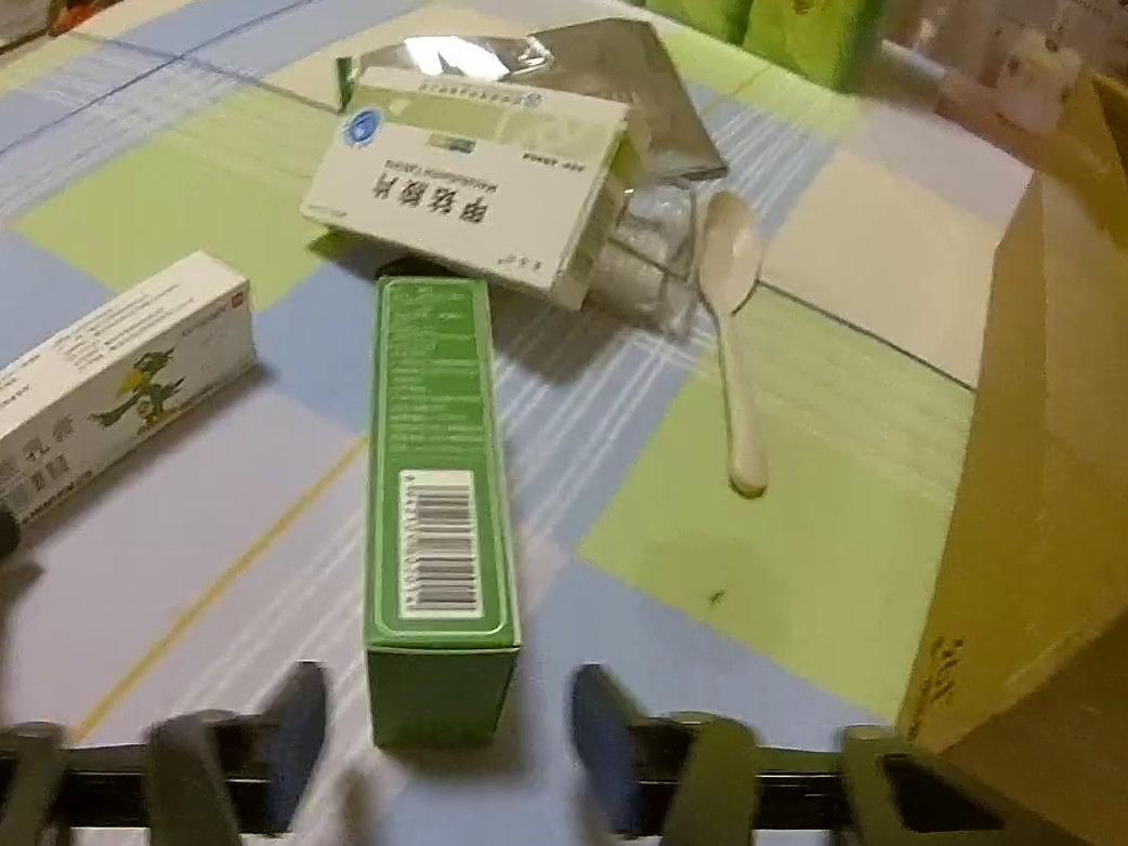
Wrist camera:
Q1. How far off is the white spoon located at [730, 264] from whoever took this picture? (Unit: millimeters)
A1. 325 millimeters

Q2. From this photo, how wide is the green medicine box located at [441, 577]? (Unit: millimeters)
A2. 29 millimeters

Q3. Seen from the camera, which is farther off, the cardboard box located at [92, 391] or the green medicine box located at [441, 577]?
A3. the cardboard box

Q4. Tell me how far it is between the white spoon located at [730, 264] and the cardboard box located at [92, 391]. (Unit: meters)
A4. 0.257 meters

